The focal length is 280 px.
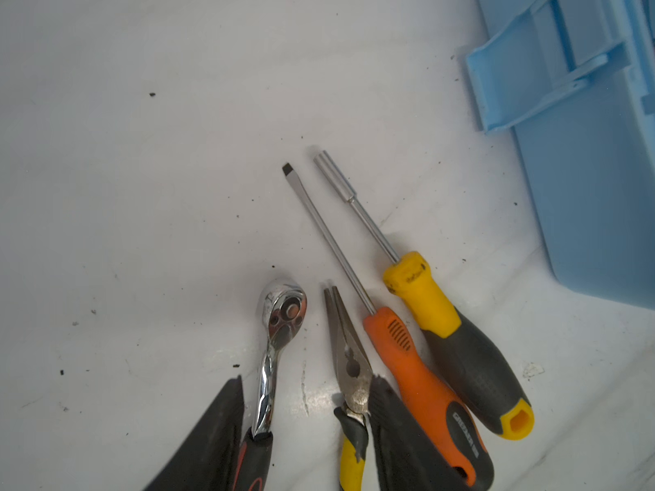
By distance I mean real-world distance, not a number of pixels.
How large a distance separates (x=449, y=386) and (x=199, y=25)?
9.95 inches

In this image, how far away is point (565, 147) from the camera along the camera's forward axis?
0.487ft

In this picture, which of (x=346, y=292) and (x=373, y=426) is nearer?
(x=373, y=426)

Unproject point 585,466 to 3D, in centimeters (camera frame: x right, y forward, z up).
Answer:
(16.0, 18.8, -12.9)

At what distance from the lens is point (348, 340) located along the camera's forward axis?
16.4 centimetres

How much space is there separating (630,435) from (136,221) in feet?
1.095

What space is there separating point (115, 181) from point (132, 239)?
0.117ft

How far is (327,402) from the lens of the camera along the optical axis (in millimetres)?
173

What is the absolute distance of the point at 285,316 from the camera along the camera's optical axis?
151 millimetres

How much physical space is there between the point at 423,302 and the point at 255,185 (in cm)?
11.8

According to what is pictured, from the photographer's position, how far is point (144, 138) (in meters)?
0.163

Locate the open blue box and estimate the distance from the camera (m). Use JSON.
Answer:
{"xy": [599, 191], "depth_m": 0.138}

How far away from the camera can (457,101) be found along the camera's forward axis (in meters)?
0.180

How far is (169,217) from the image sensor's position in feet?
0.541

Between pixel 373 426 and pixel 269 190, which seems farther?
pixel 269 190

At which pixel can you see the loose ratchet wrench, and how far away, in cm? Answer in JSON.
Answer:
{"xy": [280, 323], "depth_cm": 15.1}

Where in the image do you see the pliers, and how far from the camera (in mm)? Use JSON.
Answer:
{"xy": [347, 361], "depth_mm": 163}

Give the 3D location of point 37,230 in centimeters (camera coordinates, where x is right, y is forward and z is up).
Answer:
(-18.1, 15.8, 0.9)

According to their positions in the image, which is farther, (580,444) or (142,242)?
(580,444)

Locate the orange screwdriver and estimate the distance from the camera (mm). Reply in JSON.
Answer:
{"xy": [416, 373], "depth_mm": 155}

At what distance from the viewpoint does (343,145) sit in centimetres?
17.4
